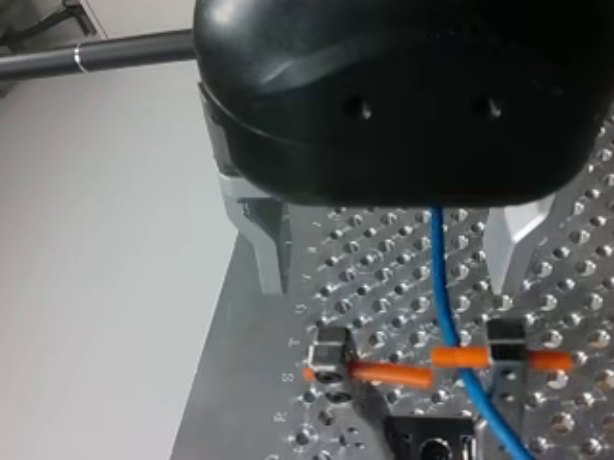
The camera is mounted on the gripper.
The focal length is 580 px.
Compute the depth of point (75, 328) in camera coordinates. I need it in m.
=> 1.34 m or so.
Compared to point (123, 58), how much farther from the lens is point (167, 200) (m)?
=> Point (167, 200) is farther by 0.91 m.
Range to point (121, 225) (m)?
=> Approximately 1.52 m.
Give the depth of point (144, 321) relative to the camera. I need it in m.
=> Its depth is about 1.31 m.
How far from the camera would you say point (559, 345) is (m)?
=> I'd estimate 0.26 m.
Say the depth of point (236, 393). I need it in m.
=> Depth: 0.29 m.
